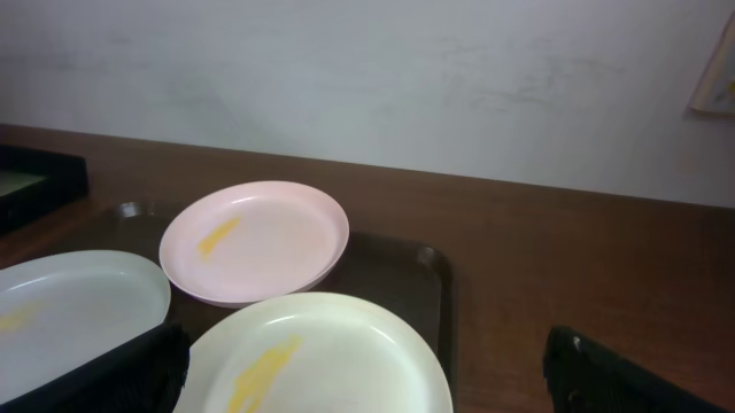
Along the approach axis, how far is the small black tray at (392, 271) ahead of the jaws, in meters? I'd say 0.26 m.
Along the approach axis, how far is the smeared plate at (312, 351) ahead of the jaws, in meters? I'd say 0.15 m.
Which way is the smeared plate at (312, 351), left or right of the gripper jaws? Confirmed: left.
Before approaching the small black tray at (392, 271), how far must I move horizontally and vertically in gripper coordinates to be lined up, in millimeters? Shift 28 mm right and 154 mm down.
